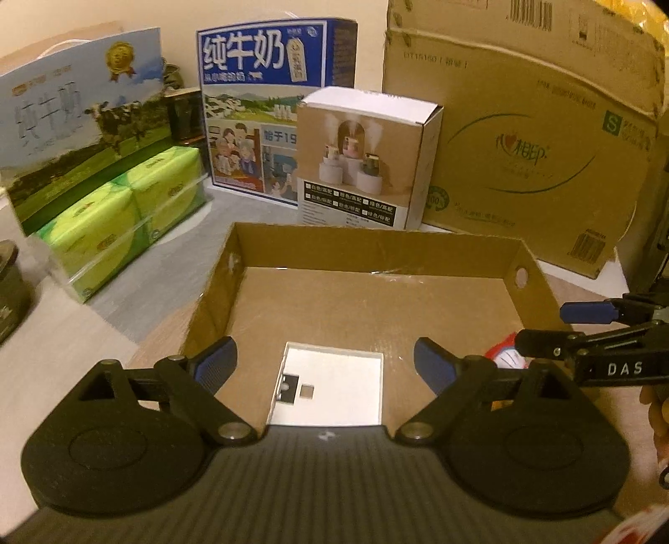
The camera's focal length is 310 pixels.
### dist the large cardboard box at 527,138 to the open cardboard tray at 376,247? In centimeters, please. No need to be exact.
25 cm

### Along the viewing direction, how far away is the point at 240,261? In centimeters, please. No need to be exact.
34 cm

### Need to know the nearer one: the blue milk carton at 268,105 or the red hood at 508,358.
The red hood

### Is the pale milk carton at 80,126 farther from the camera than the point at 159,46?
No

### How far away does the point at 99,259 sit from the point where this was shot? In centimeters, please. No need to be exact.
31 cm

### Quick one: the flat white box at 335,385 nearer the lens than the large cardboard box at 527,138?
Yes

